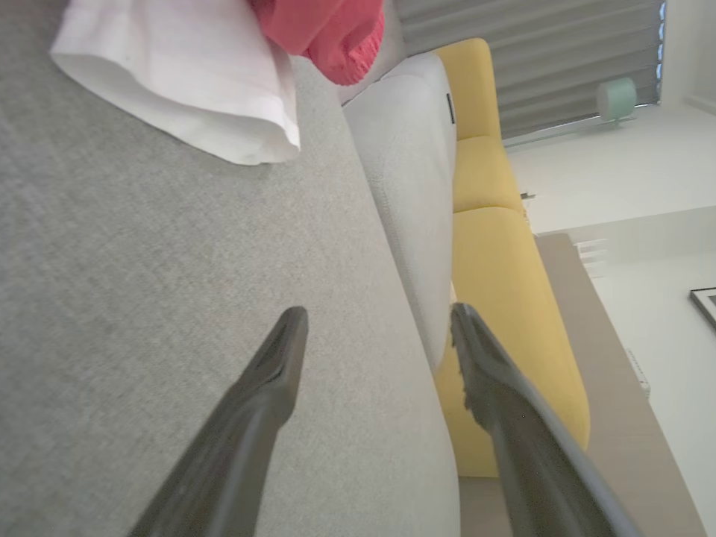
The picture puts the point at [595, 196] at a depth of 209 cm.
Of the two, the point at [390, 474] and the point at [658, 189], the one nearest the camera is the point at [390, 474].
For the point at [73, 449] versus the point at [439, 192], closer to the camera is the point at [73, 449].
The depth at the point at [482, 499] is 94 cm.
The point at [406, 33] appears at a camera distance of 330 cm.
The point at [406, 33] and the point at [595, 196] are 229 cm apart.
